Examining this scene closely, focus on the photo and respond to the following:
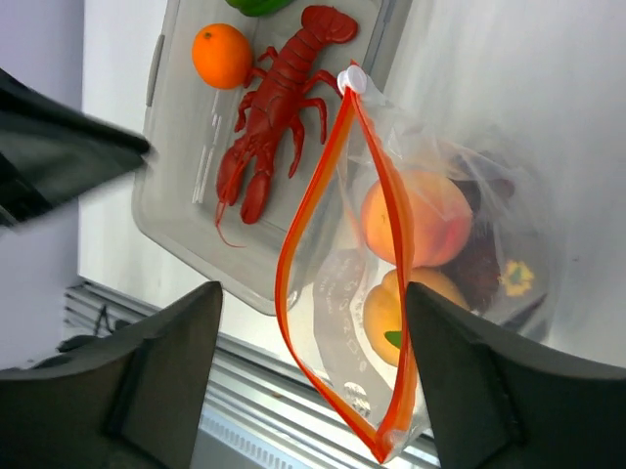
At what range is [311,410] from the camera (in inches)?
19.47

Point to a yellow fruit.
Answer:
(391, 308)

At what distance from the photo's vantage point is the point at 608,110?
31.4 centimetres

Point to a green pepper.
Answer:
(259, 5)

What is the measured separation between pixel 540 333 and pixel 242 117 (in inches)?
16.69

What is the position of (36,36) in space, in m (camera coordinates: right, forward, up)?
(-0.536, 0.725, 0.387)

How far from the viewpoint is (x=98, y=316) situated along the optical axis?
2.521 ft

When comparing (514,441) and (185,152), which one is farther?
(185,152)

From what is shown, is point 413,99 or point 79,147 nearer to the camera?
point 79,147

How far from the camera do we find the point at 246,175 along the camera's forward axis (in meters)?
0.517

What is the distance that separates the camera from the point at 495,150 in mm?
362

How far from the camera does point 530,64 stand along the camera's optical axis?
34.3 cm

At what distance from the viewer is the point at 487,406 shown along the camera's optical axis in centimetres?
7.9

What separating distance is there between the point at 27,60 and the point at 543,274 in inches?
36.21

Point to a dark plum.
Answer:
[479,264]

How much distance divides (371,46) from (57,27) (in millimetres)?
741

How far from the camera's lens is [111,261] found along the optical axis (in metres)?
0.736

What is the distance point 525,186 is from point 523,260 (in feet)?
0.224

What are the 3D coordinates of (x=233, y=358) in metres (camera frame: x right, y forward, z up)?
(-0.125, 0.570, -0.178)

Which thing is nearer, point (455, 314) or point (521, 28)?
point (455, 314)
